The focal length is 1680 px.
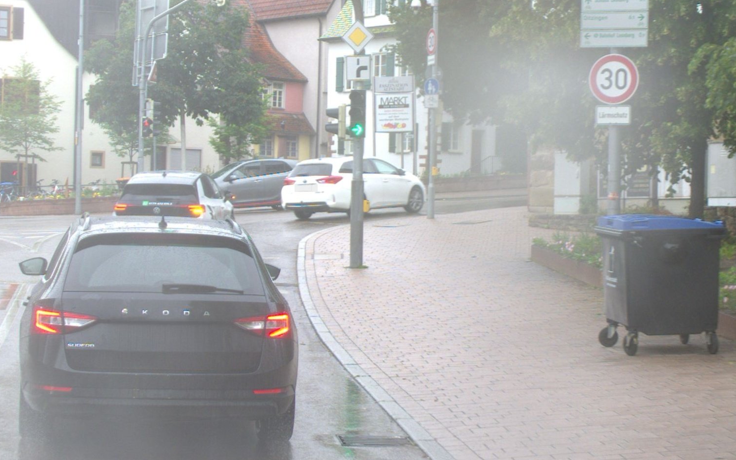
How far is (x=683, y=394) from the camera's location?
43.6 feet

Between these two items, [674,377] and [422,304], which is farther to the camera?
[422,304]

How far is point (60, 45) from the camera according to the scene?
66.7 m

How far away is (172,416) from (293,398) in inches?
28.9

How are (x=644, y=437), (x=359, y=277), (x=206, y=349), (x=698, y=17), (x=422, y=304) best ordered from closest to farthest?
1. (x=206, y=349)
2. (x=644, y=437)
3. (x=422, y=304)
4. (x=698, y=17)
5. (x=359, y=277)

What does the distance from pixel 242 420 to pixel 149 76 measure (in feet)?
133

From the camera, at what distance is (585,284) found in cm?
2422

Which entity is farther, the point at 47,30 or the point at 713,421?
the point at 47,30

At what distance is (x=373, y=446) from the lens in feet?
37.1

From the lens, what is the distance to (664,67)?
24.4 m

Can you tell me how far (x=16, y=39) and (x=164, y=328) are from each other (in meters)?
58.4

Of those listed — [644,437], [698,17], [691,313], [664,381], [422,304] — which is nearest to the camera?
[644,437]

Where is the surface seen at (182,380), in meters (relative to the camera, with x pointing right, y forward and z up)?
(-1.07, 9.70, -0.86)

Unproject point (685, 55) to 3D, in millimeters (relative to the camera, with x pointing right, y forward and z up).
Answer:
(4515, 24102, 2463)

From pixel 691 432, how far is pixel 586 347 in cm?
579

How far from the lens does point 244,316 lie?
9757 mm

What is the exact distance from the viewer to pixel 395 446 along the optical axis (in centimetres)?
1116

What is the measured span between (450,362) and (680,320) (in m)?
2.23

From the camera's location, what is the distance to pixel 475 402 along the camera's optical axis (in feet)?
43.9

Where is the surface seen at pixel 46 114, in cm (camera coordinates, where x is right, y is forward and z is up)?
(-1204, 6273, 429)

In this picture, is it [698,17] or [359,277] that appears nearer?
[698,17]

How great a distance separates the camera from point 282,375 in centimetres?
983

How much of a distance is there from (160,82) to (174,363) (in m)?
39.5
